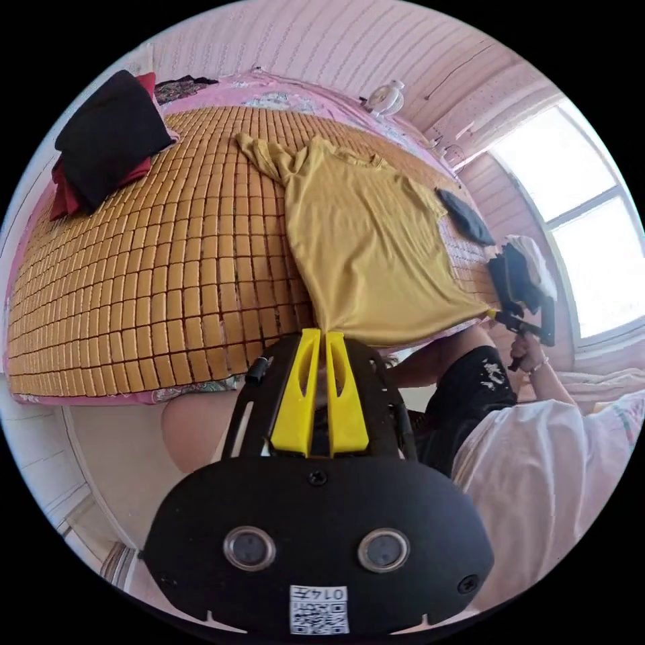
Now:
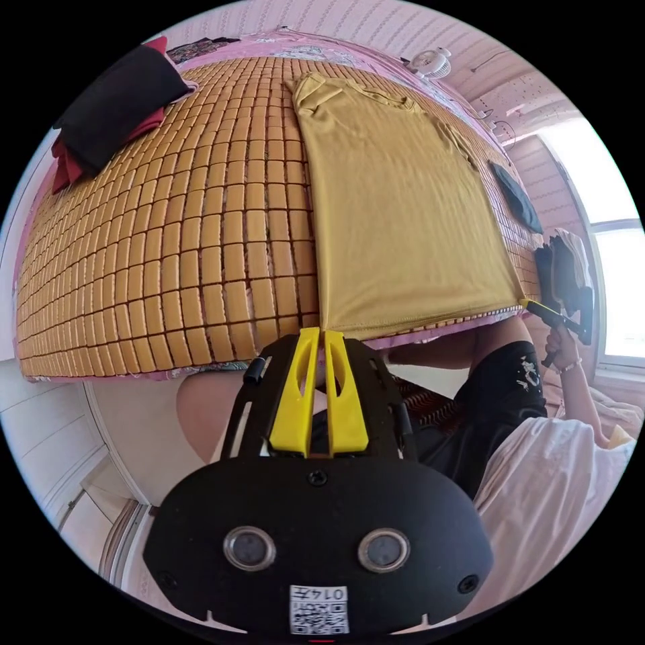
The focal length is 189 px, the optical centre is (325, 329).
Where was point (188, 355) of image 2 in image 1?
[172, 376]
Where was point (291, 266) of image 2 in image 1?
[255, 301]
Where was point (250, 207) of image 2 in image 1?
[222, 255]
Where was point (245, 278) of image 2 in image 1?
[219, 312]
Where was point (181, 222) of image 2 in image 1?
[167, 265]
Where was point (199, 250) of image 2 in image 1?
[182, 289]
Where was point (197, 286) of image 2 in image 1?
[180, 318]
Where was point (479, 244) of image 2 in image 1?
[424, 267]
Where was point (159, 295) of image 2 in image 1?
[149, 326]
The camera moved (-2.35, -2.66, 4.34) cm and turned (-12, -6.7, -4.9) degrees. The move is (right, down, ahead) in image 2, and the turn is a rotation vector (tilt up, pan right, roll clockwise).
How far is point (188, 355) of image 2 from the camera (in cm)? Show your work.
Same point in image 1: (172, 376)
Lens distortion: too large to triangulate
Depth ≈ 17.0 cm
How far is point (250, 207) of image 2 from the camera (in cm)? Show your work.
Same point in image 1: (222, 255)
Lens distortion: too large to triangulate
Depth ≈ 17.5 cm
